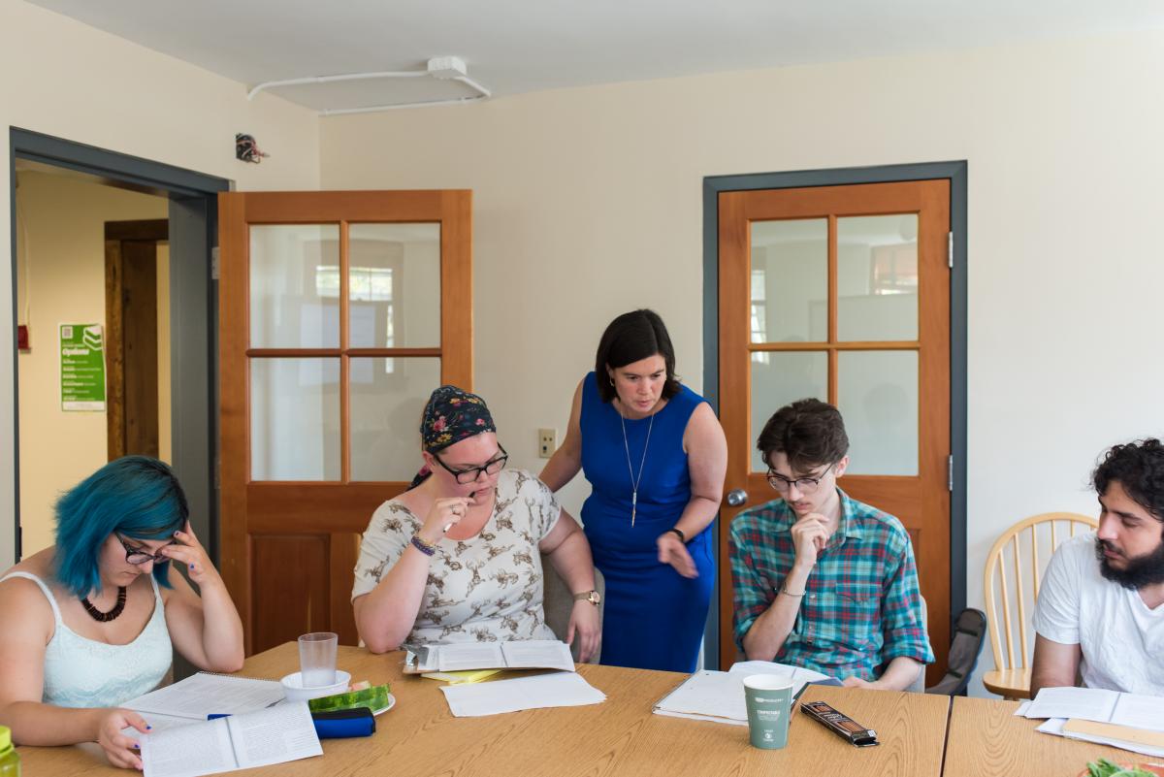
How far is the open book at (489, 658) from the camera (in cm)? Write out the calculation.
Endpoints: (405, 658), (571, 655)
True size ≈ 32.8 cm
Size in pixels = √((571 - 405)² + (658 - 655)²) = 166 px
Focal length ≈ 1030 px
Depth = focal length × true size / size in pixels = 1030 × 32.8 / 166 = 203.5 cm
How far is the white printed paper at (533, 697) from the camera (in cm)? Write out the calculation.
Endpoints: (447, 703), (595, 687)
True size ≈ 27.0 cm
Size in pixels = √((595 - 447)² + (703 - 687)²) = 149 px
Depth = focal length × true size / size in pixels = 1030 × 27.0 / 149 = 186.6 cm
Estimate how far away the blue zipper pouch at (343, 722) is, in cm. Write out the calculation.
Endpoints: (314, 727), (375, 721)
True size ≈ 10.0 cm
Size in pixels = √((375 - 314)² + (727 - 721)²) = 61 px
Depth = focal length × true size / size in pixels = 1030 × 10.0 / 61 = 168.9 cm
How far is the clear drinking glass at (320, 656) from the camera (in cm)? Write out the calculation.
Endpoints: (317, 632), (317, 688)
True size ≈ 10.0 cm
Size in pixels = 688 - 632 = 56 px
Depth = focal length × true size / size in pixels = 1030 × 10.0 / 56 = 183.9 cm
